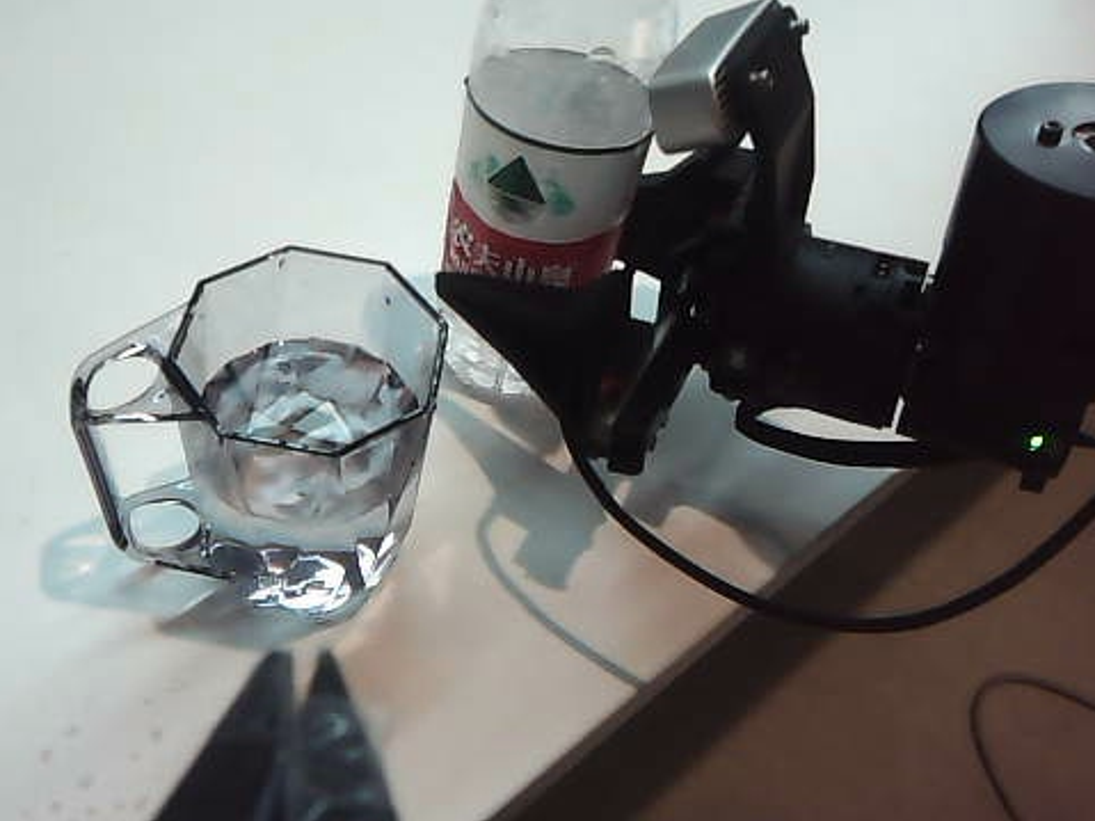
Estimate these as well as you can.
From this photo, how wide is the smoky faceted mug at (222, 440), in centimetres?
9.9cm.

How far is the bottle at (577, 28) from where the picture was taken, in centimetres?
31.0cm.

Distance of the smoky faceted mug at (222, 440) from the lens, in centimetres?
27.5cm.

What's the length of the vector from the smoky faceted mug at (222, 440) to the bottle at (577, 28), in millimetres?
158mm.

